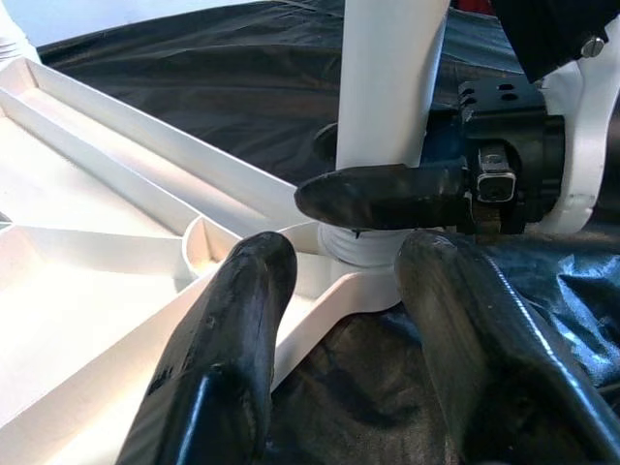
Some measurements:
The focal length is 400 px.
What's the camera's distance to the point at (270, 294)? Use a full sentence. The point at (270, 294) sits 8.1 cm from the camera.
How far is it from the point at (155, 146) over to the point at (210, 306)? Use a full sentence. Taking depth into account, the point at (155, 146) and the point at (210, 306) are 27.5 cm apart.
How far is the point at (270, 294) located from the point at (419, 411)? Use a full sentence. Between the point at (270, 294) and the point at (419, 411), the distance is 11.0 cm.
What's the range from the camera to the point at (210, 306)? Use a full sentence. The range from the camera to the point at (210, 306) is 6.7 cm.
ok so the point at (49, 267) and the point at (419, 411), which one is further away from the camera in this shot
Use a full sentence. For the point at (49, 267) versus the point at (419, 411), the deeper object is the point at (49, 267).
